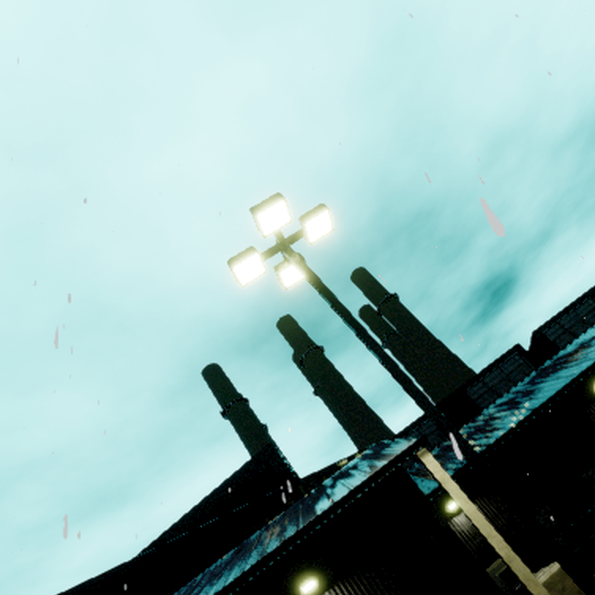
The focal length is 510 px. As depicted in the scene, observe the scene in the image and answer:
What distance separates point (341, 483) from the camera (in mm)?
13114

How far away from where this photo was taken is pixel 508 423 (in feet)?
56.8

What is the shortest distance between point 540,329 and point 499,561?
1401 centimetres

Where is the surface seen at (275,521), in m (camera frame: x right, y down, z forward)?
(-0.64, 7.17, 15.58)

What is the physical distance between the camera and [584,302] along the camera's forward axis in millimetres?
28648

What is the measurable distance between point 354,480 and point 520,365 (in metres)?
19.0

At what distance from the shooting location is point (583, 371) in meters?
17.0

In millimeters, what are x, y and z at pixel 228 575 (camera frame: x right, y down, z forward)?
(-1589, 6577, 11549)

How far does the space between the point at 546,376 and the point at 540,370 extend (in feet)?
8.49

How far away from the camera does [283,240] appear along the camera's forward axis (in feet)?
36.0

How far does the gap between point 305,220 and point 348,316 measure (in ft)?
8.23

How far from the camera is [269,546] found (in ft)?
37.1

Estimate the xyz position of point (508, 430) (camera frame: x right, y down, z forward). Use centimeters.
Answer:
(737, 462, 1638)

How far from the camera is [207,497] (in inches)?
713

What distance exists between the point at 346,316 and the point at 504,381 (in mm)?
20864

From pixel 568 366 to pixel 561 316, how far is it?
10.2 metres

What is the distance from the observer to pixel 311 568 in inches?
609

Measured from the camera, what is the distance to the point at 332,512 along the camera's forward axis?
10563 millimetres

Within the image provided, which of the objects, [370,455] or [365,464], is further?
[370,455]
